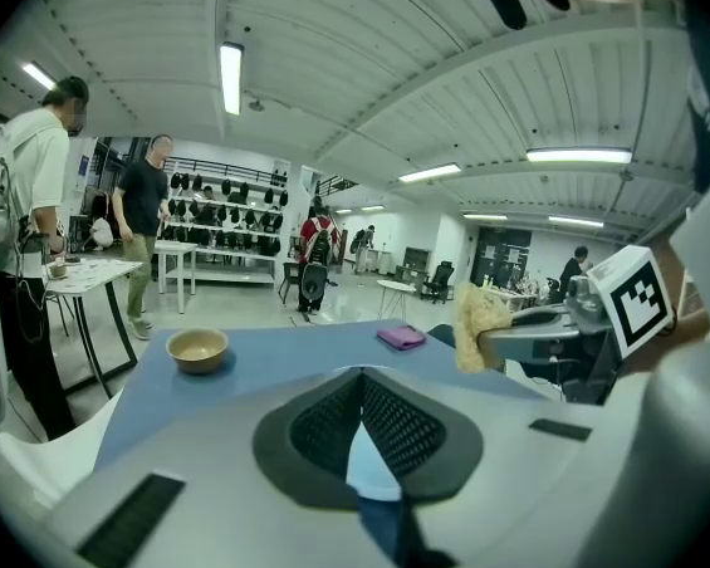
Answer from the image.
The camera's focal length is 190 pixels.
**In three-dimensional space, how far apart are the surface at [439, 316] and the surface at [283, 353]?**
349cm

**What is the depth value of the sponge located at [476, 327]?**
19cm

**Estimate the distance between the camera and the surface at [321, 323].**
228cm

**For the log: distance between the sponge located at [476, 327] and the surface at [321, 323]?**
221cm

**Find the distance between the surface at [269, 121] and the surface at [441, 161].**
288cm

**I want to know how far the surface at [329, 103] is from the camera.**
181cm

